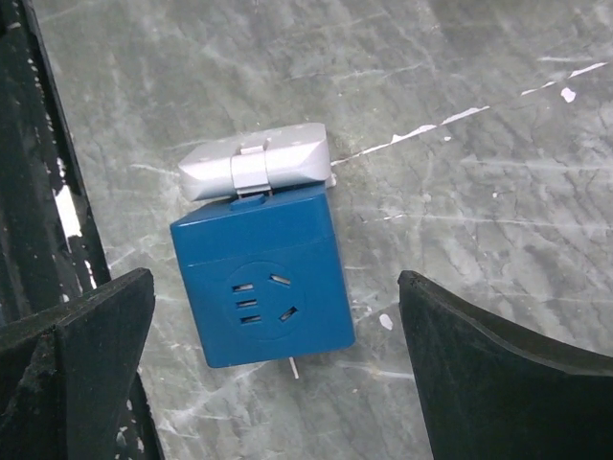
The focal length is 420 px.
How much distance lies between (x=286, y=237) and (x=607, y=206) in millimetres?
161

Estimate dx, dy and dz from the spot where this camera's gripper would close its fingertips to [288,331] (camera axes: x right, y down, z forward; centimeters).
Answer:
(0.5, 1.9, 0.5)

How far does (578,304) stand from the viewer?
0.201 meters

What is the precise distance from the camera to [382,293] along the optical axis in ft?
0.691

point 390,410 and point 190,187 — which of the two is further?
point 390,410

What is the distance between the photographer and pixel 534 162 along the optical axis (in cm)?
20.7

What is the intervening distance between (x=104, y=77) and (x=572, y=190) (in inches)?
10.08

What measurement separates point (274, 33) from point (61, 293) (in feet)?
0.612

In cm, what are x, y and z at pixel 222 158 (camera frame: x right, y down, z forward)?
(-3.5, -2.9, 17.0)

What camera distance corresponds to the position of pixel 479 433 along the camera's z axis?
87mm

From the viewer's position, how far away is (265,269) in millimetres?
149

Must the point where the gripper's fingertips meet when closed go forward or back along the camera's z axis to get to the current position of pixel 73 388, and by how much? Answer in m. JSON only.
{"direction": "back", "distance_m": 0.056}

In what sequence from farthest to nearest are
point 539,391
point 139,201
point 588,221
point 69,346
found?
point 139,201 → point 588,221 → point 69,346 → point 539,391

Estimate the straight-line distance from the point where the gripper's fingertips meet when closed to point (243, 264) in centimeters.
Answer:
1.2

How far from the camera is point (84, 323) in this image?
0.322 ft

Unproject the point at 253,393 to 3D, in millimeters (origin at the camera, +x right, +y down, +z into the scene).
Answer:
(-28, 85, 214)

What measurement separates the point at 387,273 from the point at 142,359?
0.139m

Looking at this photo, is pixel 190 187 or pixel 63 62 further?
pixel 63 62

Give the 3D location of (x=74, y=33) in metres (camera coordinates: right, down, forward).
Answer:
(-0.137, -0.116, 0.237)

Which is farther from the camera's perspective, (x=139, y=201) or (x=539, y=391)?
(x=139, y=201)

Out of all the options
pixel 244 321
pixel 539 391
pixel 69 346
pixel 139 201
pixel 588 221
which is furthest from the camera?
pixel 139 201

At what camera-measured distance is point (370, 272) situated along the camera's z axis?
8.34 inches

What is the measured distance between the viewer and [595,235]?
0.202 meters

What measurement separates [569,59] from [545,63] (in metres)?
0.011

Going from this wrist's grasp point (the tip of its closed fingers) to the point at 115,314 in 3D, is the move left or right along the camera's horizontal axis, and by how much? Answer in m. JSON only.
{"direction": "left", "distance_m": 0.042}

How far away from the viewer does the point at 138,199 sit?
0.744 ft

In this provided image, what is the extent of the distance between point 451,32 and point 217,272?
0.171 metres
